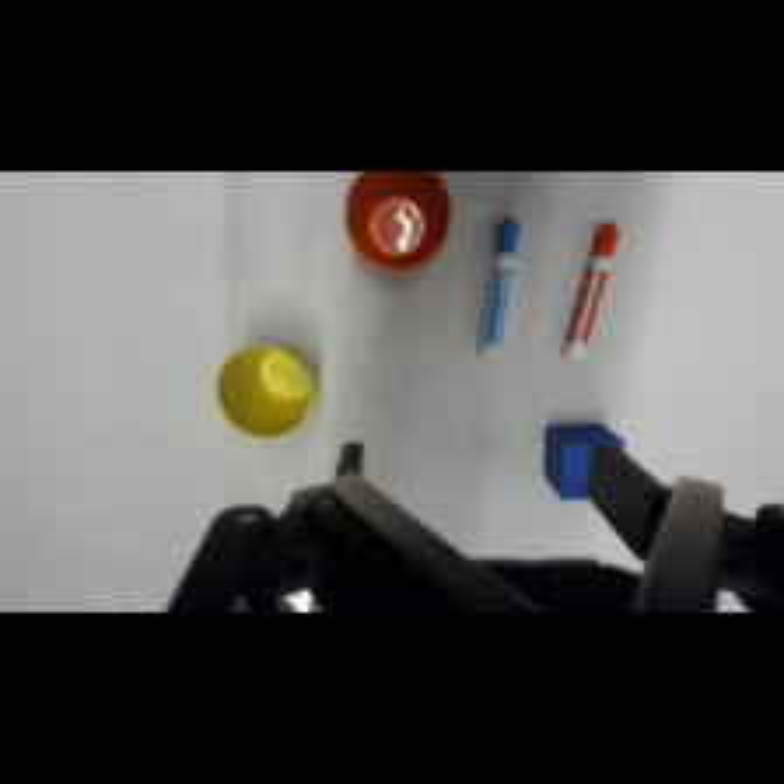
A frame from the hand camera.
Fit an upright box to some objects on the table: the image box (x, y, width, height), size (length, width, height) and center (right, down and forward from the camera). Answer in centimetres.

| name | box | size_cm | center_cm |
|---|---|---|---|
| blue cube | [546, 424, 80, 76] | [7.1, 5.5, 5.9] | [18.4, 6.2, 40.7] |
| yellow cup | [217, 346, 98, 95] | [7.8, 6.5, 6.6] | [-11.3, -0.4, 39.1] |

